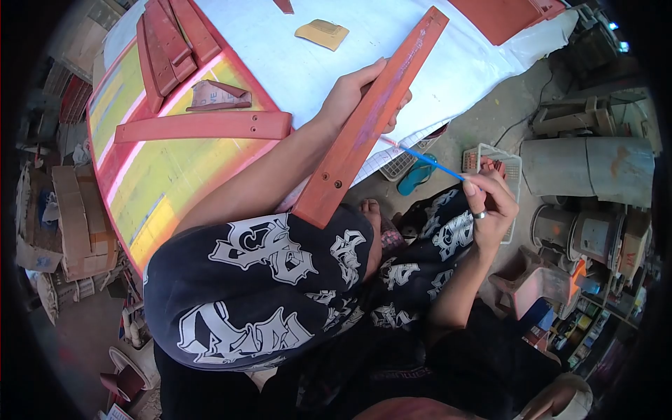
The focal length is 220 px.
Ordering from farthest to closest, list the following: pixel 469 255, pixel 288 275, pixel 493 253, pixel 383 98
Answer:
pixel 469 255, pixel 493 253, pixel 383 98, pixel 288 275

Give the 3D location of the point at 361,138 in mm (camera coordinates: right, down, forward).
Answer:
(21, -66, 203)

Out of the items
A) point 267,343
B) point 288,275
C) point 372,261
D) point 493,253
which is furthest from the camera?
point 372,261

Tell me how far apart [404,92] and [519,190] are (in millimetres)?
1118

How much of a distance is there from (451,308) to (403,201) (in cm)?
73.9

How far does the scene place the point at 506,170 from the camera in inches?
37.54

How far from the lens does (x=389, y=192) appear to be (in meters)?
1.024

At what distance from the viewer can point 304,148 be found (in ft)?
0.711

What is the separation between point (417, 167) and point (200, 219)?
0.957 m

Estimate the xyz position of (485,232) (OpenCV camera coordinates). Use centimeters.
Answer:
(18.9, 3.4, 23.3)

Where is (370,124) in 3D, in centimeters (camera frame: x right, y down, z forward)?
(3.1, -8.2, 20.3)

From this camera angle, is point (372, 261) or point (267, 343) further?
point (372, 261)

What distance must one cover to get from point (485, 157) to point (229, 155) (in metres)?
1.138

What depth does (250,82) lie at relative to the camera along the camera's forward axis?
246 millimetres

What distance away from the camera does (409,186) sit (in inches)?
39.75

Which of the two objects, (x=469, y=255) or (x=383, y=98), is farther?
(x=469, y=255)

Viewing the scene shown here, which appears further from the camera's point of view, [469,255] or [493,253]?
[469,255]

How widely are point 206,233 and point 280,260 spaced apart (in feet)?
0.240

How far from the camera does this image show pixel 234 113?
23.7 centimetres

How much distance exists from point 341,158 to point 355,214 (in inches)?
6.58

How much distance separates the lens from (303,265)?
0.691 feet

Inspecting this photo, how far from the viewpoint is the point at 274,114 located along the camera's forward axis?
24.2cm

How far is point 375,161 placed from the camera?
0.279 m
